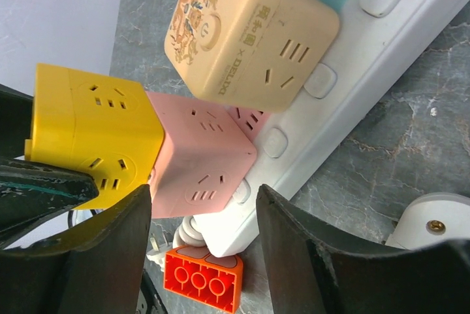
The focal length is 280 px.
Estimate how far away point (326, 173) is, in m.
0.171
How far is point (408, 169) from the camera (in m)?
0.137
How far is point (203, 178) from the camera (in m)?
0.166
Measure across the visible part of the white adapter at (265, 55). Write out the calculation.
Physical size ~ 7.7 cm
Edges: (167, 55), (322, 55)
Size in pixels = 322 - 167 = 155 px
